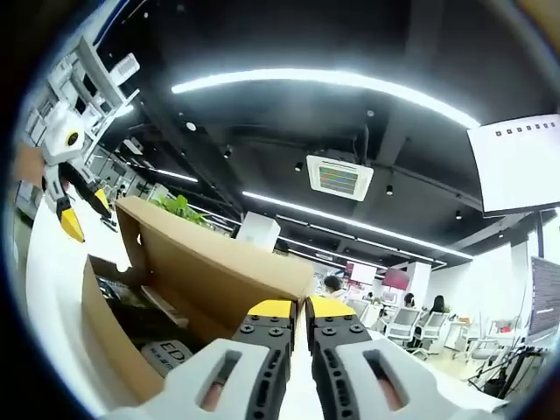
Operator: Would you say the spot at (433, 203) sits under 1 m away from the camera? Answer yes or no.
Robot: No
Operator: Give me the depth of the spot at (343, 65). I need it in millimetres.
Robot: 1356 mm
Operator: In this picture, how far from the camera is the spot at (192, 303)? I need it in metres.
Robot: 0.231 m
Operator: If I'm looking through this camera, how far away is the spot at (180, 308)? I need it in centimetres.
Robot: 22.9 cm
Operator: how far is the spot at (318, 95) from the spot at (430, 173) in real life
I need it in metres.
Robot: 1.992 m
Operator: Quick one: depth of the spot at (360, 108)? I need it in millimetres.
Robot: 1807 mm
